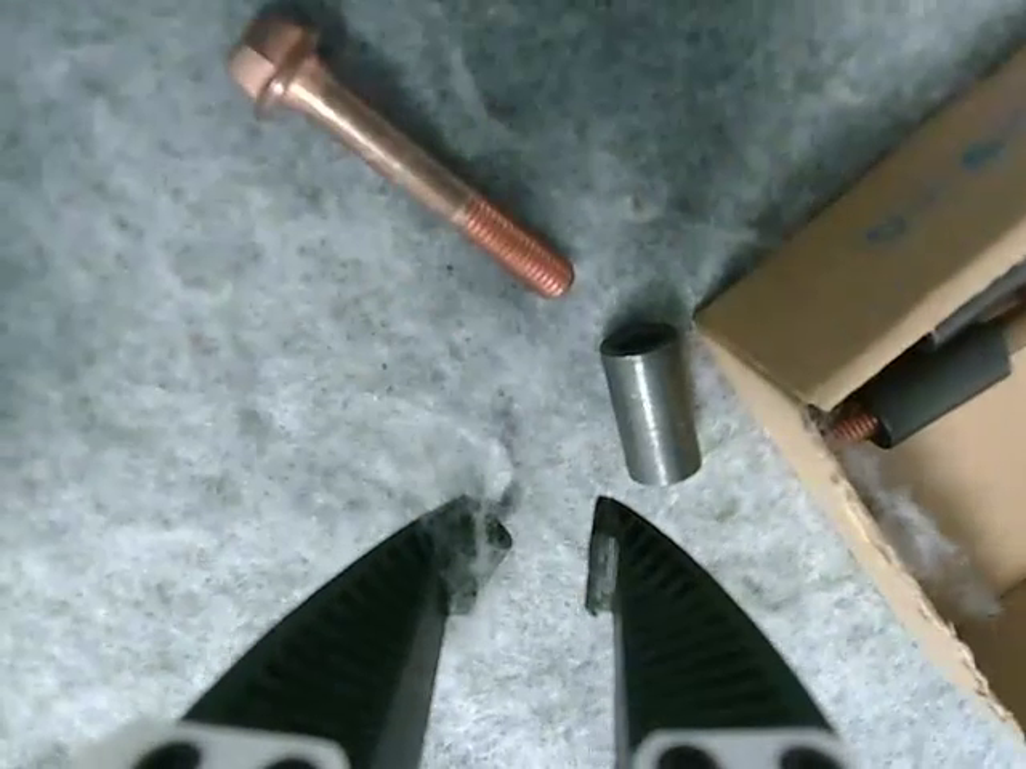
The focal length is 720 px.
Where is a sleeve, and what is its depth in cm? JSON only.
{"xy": [653, 406], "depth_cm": 16.1}
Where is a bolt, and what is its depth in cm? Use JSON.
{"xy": [393, 152], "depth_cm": 13.3}
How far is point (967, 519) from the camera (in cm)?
21.6
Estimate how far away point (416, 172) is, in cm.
13.6
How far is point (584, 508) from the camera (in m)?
0.18
